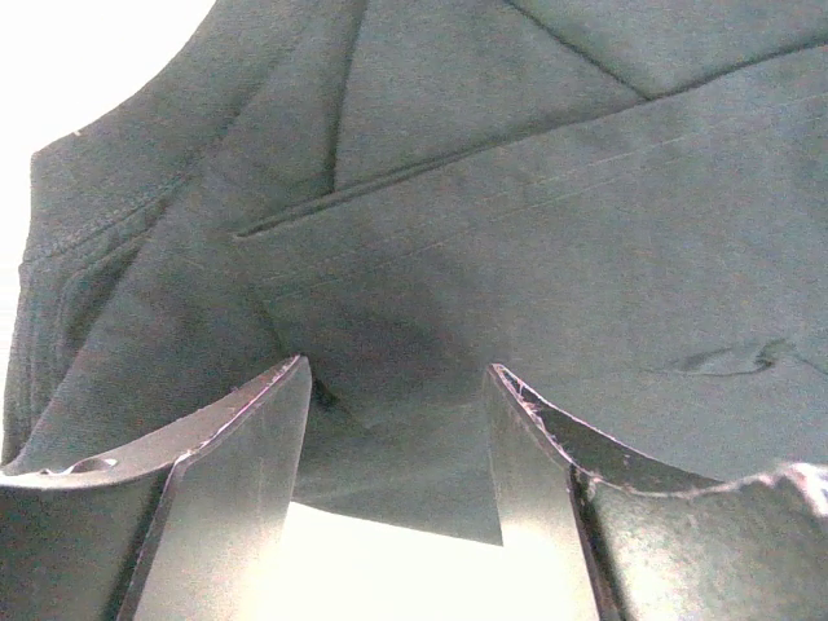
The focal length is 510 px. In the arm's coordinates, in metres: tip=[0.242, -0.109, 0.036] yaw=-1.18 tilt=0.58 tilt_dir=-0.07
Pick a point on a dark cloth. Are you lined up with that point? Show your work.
Dark cloth: at (518, 194)
Going straight down, the gripper lands at: (381, 349)
Gap right in the picture ≈ 0.045 m
Gap up in the picture ≈ 0.049 m
Picture right, in the arm's axes = (cos(yaw), sin(yaw)) = (cos(-1.18), sin(-1.18)) = (0.381, -0.925)
Picture up, in the arm's axes = (-sin(yaw), cos(yaw)) = (0.925, 0.381)
Move = gap right × picture right + gap up × picture up = 0.045 × (0.381, -0.925) + 0.049 × (0.925, 0.381) = (0.062, -0.023) m
New position = tip + move = (0.242, -0.109) + (0.062, -0.023) = (0.304, -0.132) m
Length of the move = √(0.062² + (-0.023)²) = 0.066 m
Lined up (within 0.02 m)? 0.066 ≥ 0.02, so no
